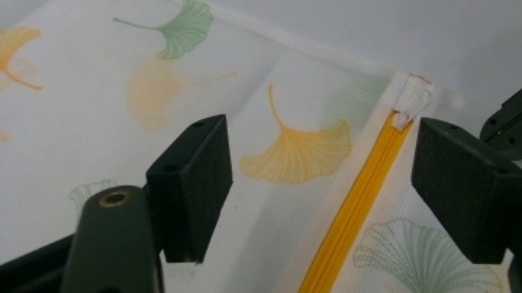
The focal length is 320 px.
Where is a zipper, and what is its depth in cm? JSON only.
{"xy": [350, 218], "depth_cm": 13.4}
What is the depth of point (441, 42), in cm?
19.2
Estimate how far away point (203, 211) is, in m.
0.08
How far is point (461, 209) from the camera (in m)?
0.08
